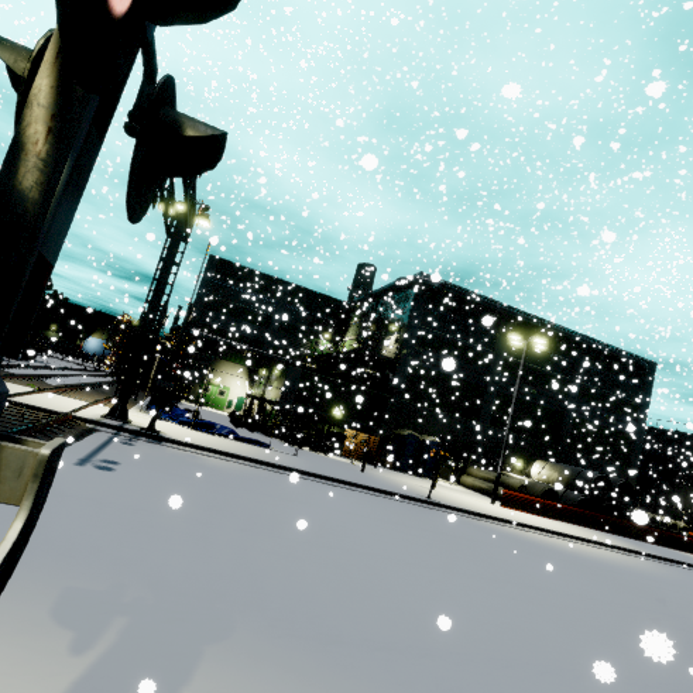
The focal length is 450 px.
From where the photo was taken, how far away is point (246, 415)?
39.4 metres

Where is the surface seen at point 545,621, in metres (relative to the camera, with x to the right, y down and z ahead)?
(3.72, 5.20, 8.64)

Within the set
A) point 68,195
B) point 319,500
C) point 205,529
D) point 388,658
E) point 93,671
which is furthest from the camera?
point 319,500

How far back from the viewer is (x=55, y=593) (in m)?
4.67

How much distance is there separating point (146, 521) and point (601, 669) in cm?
683

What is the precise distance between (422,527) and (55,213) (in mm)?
14687

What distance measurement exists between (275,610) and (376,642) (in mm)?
1343

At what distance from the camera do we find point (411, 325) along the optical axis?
34958mm

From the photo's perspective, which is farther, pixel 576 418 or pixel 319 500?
pixel 576 418

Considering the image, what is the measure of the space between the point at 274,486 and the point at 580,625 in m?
8.72

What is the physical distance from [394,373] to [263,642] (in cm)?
2984

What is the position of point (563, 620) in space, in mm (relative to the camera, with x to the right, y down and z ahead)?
(4257, 5414, 9070)

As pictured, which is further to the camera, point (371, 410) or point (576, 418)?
point (576, 418)

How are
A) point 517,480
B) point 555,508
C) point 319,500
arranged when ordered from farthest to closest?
point 517,480 → point 555,508 → point 319,500

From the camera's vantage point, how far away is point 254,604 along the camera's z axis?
5.78m

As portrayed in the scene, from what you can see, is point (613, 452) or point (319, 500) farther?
point (613, 452)

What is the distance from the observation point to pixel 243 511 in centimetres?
1019

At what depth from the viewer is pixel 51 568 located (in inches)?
202

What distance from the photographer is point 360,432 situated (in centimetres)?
3339

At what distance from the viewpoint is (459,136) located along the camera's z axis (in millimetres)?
7783

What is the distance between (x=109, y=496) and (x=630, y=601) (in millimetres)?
13436

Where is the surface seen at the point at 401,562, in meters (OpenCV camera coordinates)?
(1.17, 4.71, 9.82)

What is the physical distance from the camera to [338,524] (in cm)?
1162
